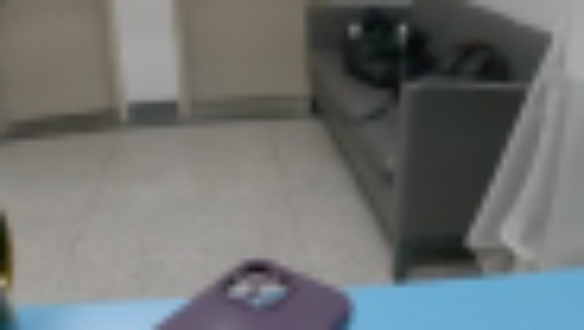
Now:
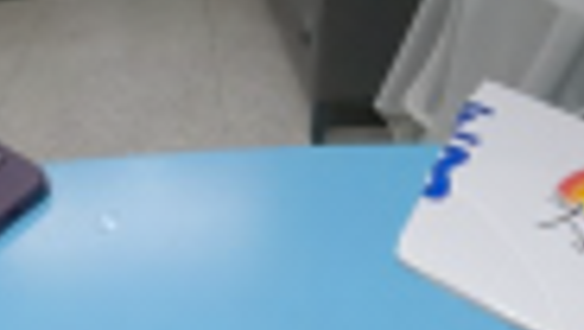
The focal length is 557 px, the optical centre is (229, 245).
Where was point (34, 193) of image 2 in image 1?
[341, 318]
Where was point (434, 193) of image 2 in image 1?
out of view
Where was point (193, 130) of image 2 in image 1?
hidden
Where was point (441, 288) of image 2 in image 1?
out of view
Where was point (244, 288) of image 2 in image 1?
out of view
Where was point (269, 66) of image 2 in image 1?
[343, 206]
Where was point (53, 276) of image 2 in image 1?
out of view
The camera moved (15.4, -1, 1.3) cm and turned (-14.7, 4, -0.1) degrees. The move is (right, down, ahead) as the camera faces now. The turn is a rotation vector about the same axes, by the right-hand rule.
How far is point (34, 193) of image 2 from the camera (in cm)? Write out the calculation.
Same point in image 1: (341, 318)
Lens distortion: too large to triangulate
Estimated depth ~ 30.1 cm
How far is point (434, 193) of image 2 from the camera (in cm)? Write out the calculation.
Same point in image 1: out of view, so can't triangulate
Estimated depth ~ 30.9 cm
